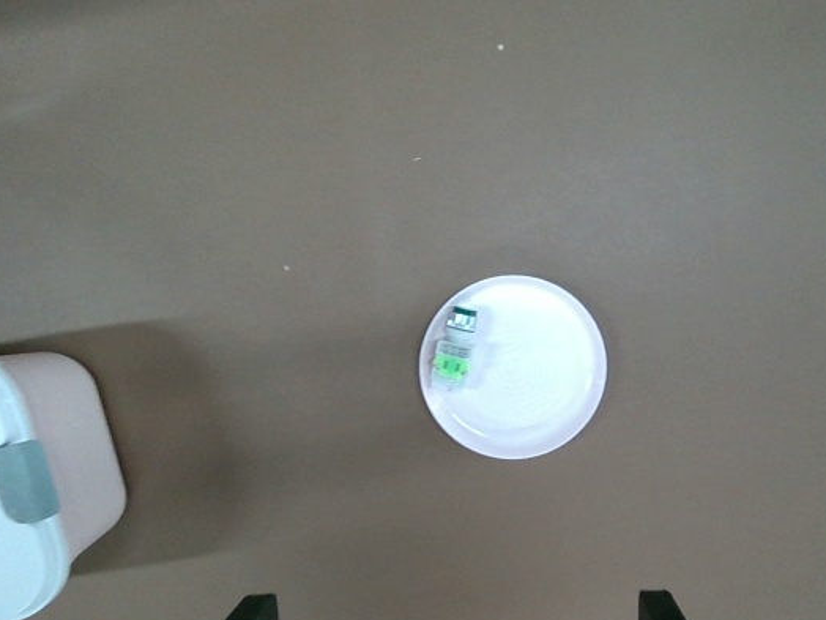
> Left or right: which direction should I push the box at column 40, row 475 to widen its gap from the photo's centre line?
left
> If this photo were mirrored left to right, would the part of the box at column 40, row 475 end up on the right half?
yes
